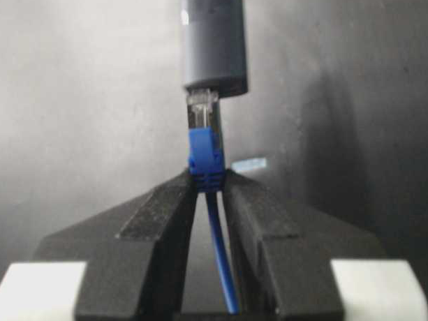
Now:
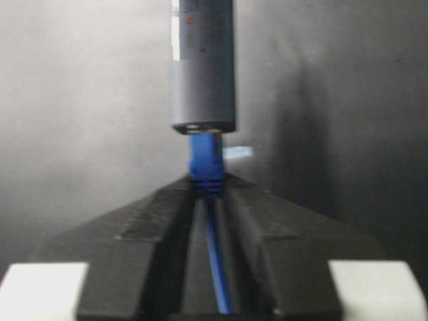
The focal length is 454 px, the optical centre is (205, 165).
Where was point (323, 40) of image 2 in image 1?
[332, 54]
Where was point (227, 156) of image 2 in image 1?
[243, 168]
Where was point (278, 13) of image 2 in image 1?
[286, 32]
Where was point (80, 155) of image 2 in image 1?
[104, 176]
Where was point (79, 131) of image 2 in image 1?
[102, 153]
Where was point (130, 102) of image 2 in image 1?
[149, 124]
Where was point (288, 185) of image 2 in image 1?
[304, 193]
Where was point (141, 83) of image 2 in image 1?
[159, 105]
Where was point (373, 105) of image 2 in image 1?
[384, 112]
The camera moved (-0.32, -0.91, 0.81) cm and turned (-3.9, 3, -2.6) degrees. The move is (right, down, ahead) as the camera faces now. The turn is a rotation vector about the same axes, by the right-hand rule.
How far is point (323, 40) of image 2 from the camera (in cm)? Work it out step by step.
Match in image 1: (332, 54)
Lens distortion: small
Corrected for the turn = (332, 54) rotated by (3.9, -3, 2.6) degrees = (314, 28)
Parallax in y = 28 − 40 = -12 px
Pixels from centre = 28 − 165 = -137 px
Depth = (focal length × move down − pixels from centre × move ahead) ÷ parallax = (454 × (-0.91) − (-137) × 0.81) ÷ (-12) = (-413.14 − (-110.97)) ÷ (-12) = -302.17 ÷ (-12) = 25.2 cm
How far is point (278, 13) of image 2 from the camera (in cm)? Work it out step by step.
Match in image 1: (286, 32)
Lens distortion: small
Corrected for the turn = (286, 32) rotated by (3.9, -3, 2.6) degrees = (270, 2)
Parallax in y = 2 − 13 = -11 px
Pixels from centre = 2 − 165 = -163 px
Depth = (focal length × move down − pixels from centre × move ahead) ÷ parallax = (454 × (-0.91) − (-163) × 0.81) ÷ (-11) = (-413.14 − (-132.03)) ÷ (-11) = -281.11 ÷ (-11) = 25.6 cm
